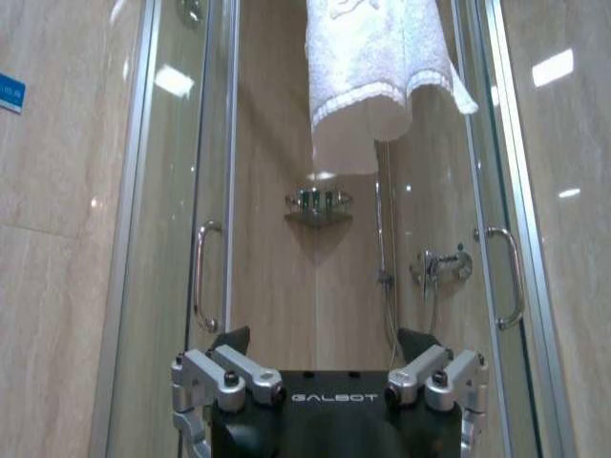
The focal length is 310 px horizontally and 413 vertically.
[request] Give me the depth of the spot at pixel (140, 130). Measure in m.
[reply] Approximately 0.920 metres.
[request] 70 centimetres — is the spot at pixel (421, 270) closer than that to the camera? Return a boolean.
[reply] False
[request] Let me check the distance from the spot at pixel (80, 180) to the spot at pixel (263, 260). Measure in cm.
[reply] Approximately 63.4 centimetres.
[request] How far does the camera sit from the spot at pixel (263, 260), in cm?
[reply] Approximately 125.6 centimetres.
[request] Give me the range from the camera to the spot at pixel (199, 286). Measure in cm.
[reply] Approximately 55.6 centimetres.
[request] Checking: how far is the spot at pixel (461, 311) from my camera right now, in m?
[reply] Approximately 1.063 metres.
